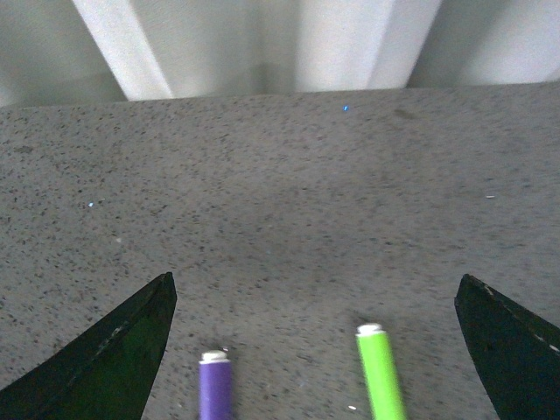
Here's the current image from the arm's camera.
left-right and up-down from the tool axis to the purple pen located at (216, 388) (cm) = left by 4.2, then down by 10.0
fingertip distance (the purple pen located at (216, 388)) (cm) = 11.4
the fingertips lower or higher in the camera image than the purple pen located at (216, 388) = higher
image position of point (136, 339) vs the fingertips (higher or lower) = lower
